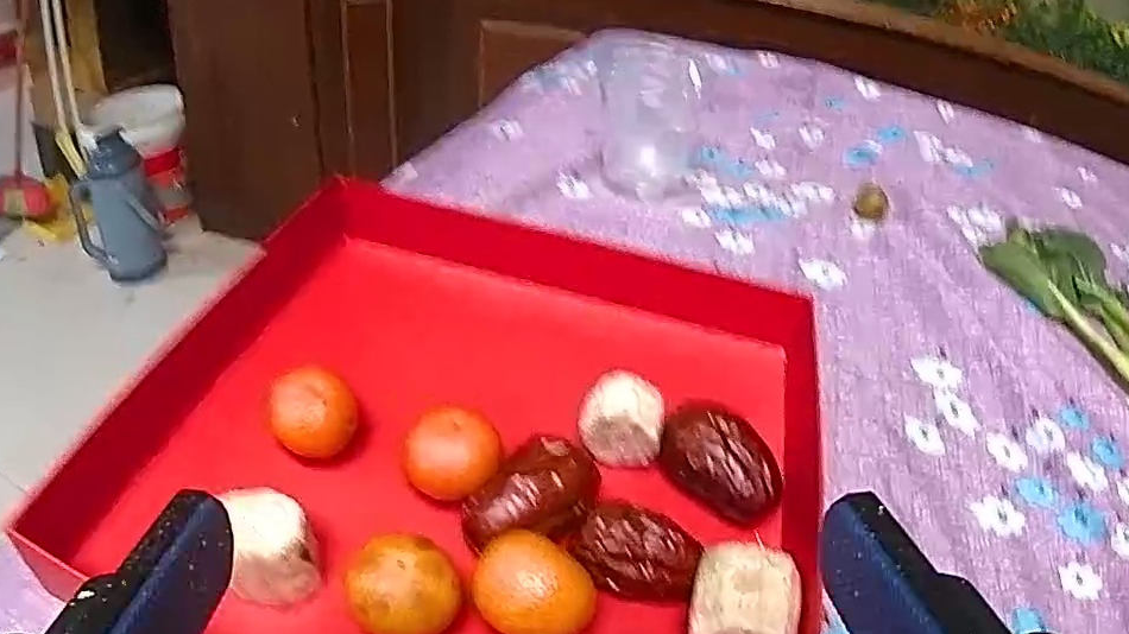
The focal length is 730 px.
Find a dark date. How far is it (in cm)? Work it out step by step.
Position in the image: (718, 460)
Opposite edges: (697, 499), (747, 422)
Size in the image = √((747 - 697)² + (499 - 422)²) = 92 px
True size ≈ 3.3 cm
Depth = focal length · true size / size in the image = 730 · 3.3 / 92 = 26.2 cm
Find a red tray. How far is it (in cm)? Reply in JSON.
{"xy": [427, 304], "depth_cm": 33.6}
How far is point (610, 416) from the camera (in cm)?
25.4
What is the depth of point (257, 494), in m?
0.212
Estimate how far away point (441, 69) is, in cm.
153.9
